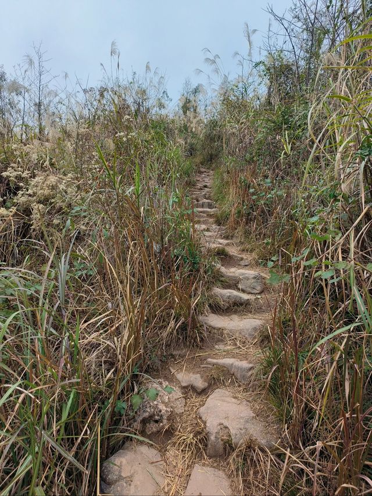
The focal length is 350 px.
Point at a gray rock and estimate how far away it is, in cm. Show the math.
Location: (231, 423)
Endpoints: (201, 407), (273, 444)
Apparent size = sqrt((273 - 201)**2 + (444 - 407)**2) = 81 px
Real size ~ 45.2 cm
Distance from the camera = focal length * real size / apparent size = 350 * 45.2 / 81 = 195.3 cm
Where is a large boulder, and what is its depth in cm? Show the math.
Location: (160, 409)
Endpoints: (141, 432), (176, 387)
Apparent size = sqrt((176 - 141)**2 + (432 - 387)**2) = 57 px
Real size ~ 33.6 cm
Distance from the camera = focal length * real size / apparent size = 350 * 33.6 / 57 = 206.3 cm
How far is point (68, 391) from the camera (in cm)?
183.0
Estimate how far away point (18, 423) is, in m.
1.723
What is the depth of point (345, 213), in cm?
206.1
